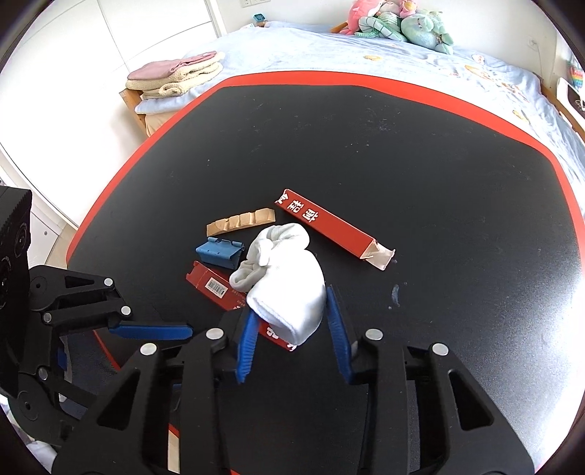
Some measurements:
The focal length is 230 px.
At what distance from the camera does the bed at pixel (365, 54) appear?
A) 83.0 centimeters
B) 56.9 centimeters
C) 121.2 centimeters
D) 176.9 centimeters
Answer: B) 56.9 centimeters
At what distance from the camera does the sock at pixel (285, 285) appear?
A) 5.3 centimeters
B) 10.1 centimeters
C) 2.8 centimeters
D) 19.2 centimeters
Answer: B) 10.1 centimeters
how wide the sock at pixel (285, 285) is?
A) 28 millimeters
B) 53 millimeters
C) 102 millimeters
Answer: B) 53 millimeters
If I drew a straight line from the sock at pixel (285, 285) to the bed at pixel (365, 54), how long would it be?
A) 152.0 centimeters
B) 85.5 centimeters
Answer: B) 85.5 centimeters
